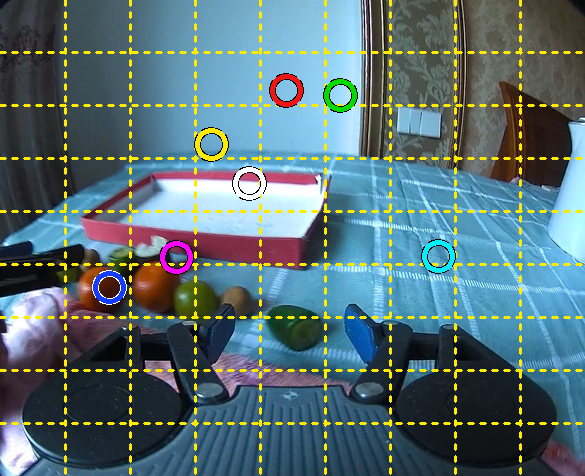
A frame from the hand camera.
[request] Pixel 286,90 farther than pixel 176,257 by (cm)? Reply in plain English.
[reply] Behind pixel 176,257, at a greater camera distance, sits pixel 286,90, by 54.9 cm.
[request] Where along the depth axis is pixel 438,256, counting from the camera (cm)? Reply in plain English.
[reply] Pixel 438,256 lies at roughly 27.9 cm from the camera.
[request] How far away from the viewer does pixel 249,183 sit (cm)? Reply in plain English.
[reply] Looking through the camera, pixel 249,183 is about 42.9 cm away.
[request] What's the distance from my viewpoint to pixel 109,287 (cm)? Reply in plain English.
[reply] The distance between the lens and pixel 109,287 is 20.3 cm.
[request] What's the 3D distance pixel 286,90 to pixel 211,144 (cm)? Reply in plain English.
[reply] distance from pixel 286,90 to pixel 211,144 is roughly 32.9 cm
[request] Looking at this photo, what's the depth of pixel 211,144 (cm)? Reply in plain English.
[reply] Pixel 211,144 lies at roughly 91.9 cm from the camera.
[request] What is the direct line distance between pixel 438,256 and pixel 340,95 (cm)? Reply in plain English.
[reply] The distance of pixel 438,256 from pixel 340,95 is about 77.0 cm.
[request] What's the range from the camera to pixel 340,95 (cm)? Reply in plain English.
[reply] The estimated depth of pixel 340,95 from the camera is 83.9 cm.
